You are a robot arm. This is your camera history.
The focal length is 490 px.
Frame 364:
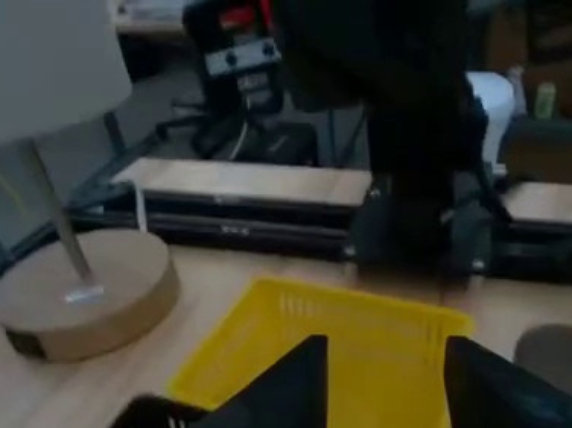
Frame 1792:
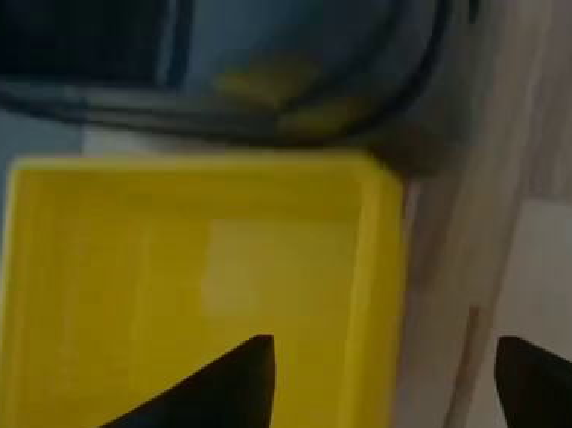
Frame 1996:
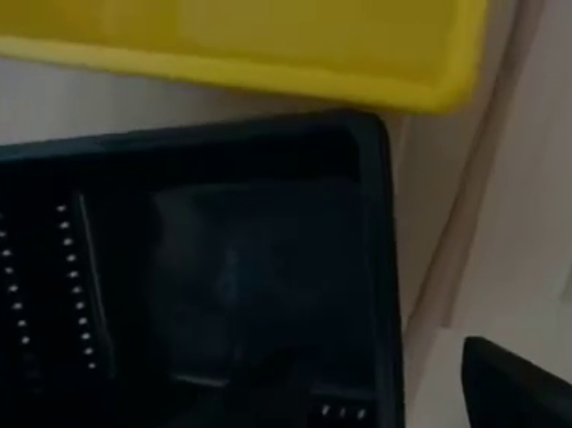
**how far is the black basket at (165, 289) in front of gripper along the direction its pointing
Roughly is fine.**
approximately 133 mm

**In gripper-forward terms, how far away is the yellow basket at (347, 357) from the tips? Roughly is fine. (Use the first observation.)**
approximately 224 mm

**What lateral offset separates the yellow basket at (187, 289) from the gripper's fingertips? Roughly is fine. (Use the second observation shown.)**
left by 92 mm

